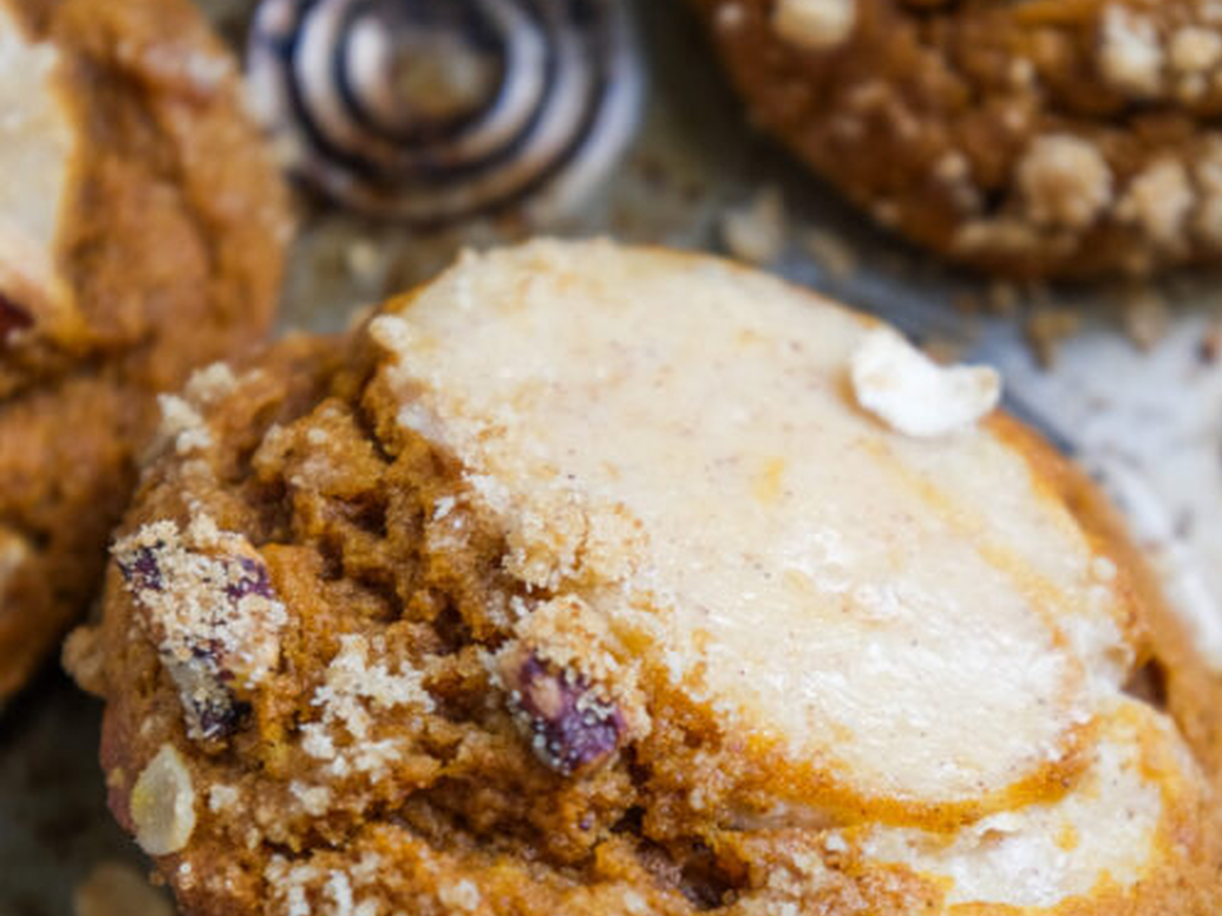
<question>I'm curious how wide the pecan piece near (204, 618) is.</question>
<answer>0.009m, roughly.</answer>
<question>If I'm looking through this camera, how far away is the pecan piece near (204, 618)?</question>
<answer>Its depth is about 0.226m.</answer>
<question>Can you estimate how long the pecan piece near (204, 618) is?</question>
<answer>Probably 0.014m.</answer>
